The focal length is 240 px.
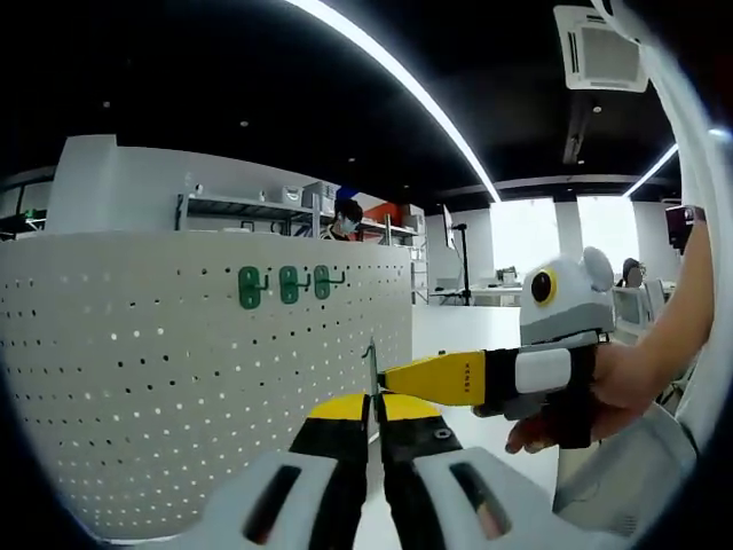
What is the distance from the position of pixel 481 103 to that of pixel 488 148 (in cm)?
112.5

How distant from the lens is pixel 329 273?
32.6 cm

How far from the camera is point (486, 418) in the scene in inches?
16.57

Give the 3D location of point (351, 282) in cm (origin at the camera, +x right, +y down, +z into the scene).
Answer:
(-2.8, 0.4, 36.0)

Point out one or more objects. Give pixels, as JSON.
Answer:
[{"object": "thin metal hook", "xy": [373, 369]}]

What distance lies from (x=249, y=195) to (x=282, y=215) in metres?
0.516

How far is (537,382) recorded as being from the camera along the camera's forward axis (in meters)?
0.087

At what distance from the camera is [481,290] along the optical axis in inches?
127.34

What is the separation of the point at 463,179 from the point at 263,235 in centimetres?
487.2

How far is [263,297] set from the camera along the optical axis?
0.811 ft

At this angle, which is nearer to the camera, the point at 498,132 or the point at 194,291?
the point at 194,291

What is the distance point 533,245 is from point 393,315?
5582 mm

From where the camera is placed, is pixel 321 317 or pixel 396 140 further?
pixel 396 140

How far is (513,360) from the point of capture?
0.097 m

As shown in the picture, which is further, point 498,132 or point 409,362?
point 498,132

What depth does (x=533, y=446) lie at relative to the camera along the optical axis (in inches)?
4.67

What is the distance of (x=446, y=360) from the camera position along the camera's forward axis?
0.103 metres

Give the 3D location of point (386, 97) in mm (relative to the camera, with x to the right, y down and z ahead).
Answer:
(176, -1939, 2049)
